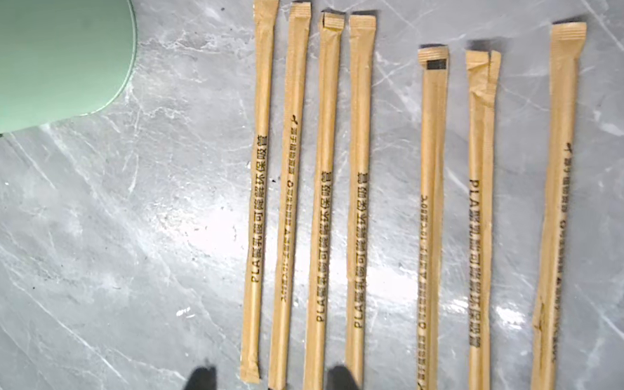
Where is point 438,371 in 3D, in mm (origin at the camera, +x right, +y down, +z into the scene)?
(71, 93, 303)

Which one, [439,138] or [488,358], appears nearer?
[439,138]

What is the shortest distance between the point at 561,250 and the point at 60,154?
31.6cm

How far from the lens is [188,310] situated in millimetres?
332

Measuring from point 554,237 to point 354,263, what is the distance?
0.10 meters

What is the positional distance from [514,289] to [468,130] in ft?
0.28

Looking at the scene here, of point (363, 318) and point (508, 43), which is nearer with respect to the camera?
point (508, 43)

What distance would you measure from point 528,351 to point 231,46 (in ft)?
0.75

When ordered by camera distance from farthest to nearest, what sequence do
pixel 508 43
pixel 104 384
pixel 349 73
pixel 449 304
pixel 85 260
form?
pixel 104 384 > pixel 85 260 > pixel 449 304 > pixel 349 73 > pixel 508 43

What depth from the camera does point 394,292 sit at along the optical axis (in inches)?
11.61

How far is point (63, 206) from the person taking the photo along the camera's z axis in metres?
0.33

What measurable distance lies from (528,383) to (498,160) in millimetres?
118

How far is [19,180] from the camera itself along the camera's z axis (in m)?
0.34

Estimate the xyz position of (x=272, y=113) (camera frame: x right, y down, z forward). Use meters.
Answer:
(-0.024, -0.047, 0.280)

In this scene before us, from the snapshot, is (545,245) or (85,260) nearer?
(545,245)

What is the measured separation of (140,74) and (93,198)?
0.10 m

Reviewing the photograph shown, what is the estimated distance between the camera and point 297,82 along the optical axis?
0.27 metres

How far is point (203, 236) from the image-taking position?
0.31 meters

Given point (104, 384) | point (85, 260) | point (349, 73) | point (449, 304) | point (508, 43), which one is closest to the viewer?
point (508, 43)

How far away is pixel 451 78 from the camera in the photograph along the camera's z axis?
10.01 inches

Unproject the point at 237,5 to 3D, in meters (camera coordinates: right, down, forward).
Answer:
(-0.044, -0.106, 0.265)

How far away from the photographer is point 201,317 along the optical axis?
1.086 feet

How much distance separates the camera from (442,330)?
0.30 m
